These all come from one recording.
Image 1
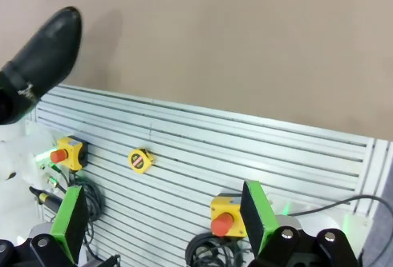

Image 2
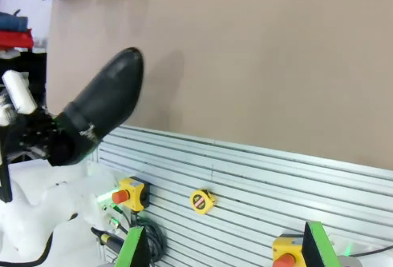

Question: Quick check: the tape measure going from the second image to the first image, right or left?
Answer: Left

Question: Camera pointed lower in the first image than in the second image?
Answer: Yes

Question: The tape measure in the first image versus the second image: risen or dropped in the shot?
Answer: Risen

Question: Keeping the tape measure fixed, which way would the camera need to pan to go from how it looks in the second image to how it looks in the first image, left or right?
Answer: Right

